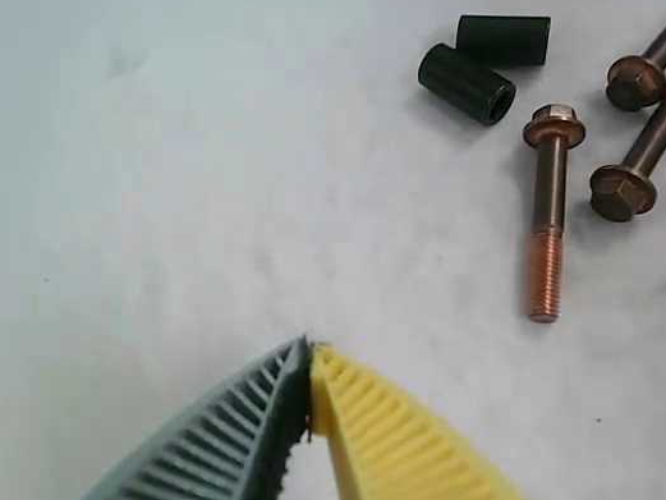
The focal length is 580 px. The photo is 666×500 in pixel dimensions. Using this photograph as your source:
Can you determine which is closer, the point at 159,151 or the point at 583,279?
the point at 583,279

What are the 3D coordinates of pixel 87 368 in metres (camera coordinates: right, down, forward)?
(-0.087, 0.042, 0.208)

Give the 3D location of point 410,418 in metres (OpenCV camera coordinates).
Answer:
(0.014, 0.030, 0.103)

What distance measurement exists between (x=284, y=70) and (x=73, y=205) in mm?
103

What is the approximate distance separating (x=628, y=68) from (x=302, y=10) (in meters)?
0.14

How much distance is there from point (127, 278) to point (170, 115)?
74 mm

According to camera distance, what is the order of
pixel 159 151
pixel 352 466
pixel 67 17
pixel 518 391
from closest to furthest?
pixel 352 466, pixel 518 391, pixel 159 151, pixel 67 17

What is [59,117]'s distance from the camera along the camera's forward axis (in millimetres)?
264

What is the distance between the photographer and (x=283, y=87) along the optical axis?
9.37 inches

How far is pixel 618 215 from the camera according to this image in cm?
17.9

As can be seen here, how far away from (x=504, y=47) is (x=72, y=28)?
210 mm

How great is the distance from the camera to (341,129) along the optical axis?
0.22 metres

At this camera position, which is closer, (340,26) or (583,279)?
(583,279)

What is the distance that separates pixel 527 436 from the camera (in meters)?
0.16

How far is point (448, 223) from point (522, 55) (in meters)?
0.07

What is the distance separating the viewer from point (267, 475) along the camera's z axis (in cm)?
9.6

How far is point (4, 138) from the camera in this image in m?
0.27

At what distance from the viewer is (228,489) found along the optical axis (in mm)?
88

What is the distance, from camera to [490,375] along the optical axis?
0.17 meters

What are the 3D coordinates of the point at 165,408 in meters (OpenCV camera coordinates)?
(-0.056, 0.053, 0.195)

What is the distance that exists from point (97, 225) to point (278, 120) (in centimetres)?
8.3

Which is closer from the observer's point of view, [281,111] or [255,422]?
[255,422]

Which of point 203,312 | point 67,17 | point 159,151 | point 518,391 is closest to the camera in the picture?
point 518,391
